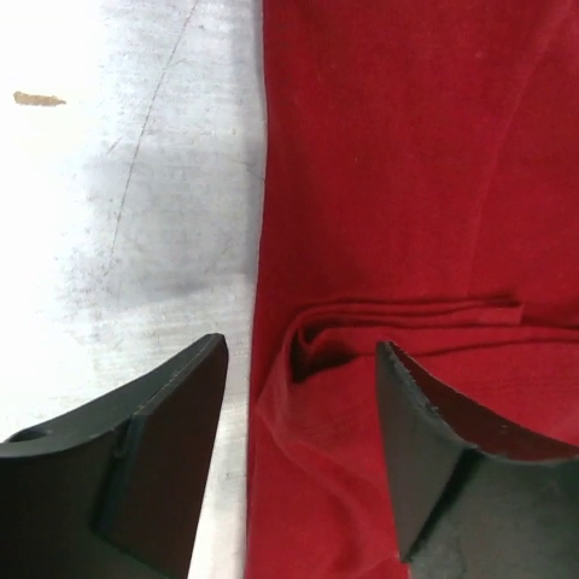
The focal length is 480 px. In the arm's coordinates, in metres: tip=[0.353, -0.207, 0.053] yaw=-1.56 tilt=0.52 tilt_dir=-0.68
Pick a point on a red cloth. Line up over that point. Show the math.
Red cloth: at (484, 202)
Spot straight below the gripper: (273, 303)
Offset right in the image ≈ 0.086 m
Offset up in the image ≈ 0.030 m
Image right, in the arm's axes = (cos(yaw), sin(yaw)) = (cos(-1.56), sin(-1.56)) = (0.011, -1.000)
Image up, in the arm's axes = (-sin(yaw), cos(yaw)) = (1.000, 0.011)
Move = offset right · image right + offset up · image up = 0.086 · (0.011, -1.000) + 0.030 · (1.000, 0.011) = (0.031, -0.086) m
Goal = tip + move = (0.353, -0.207) + (0.031, -0.086) = (0.384, -0.293) m
Length of the move = √(0.031² + (-0.086)²) = 0.091 m
Already lined up (within 0.02 m)? 0.091 ≥ 0.02, so no
